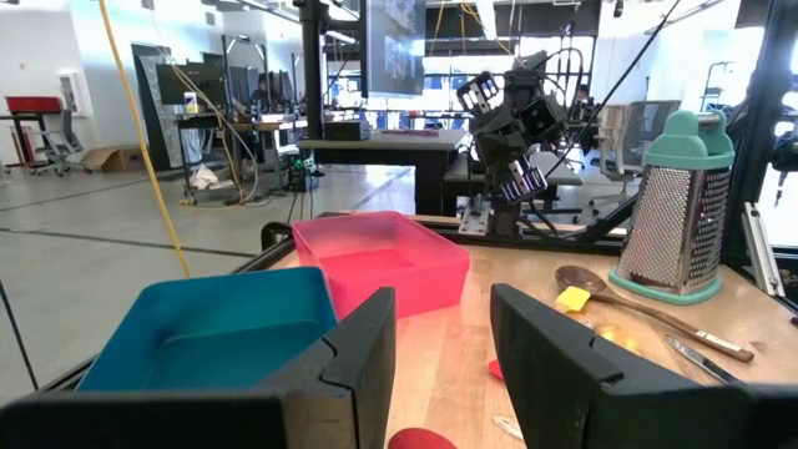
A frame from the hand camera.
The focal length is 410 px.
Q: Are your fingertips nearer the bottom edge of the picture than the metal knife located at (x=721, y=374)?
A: No.
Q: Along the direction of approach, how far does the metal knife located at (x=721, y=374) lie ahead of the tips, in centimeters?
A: It's 21.4 centimeters.
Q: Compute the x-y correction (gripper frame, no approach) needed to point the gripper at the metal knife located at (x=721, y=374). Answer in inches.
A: To line the gripper up with the metal knife located at (x=721, y=374) in its own frame, it should move 11.5 inches right and 8.0 inches down.
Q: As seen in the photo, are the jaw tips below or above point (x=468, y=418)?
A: The jaw tips appear above point (x=468, y=418) in the photo.
